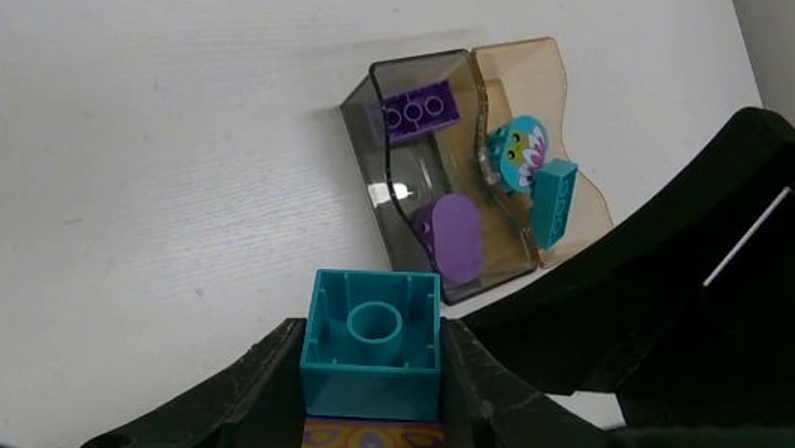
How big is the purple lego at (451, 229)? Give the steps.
Real size ≈ 6.0 cm
Endpoints: (435, 200), (476, 275)
Size in pixels = √((476 - 435)² + (275 - 200)²) = 85 px
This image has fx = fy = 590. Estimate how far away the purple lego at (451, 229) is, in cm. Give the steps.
Depth = focal length × real size / size in pixels = 590 × 6.0 / 85 = 41.6 cm
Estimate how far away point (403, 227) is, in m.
0.419
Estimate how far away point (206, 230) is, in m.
0.366
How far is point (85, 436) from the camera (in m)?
0.325
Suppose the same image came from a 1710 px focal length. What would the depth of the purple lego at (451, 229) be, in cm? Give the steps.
Depth = focal length × real size / size in pixels = 1710 × 6.0 / 85 = 120.7 cm
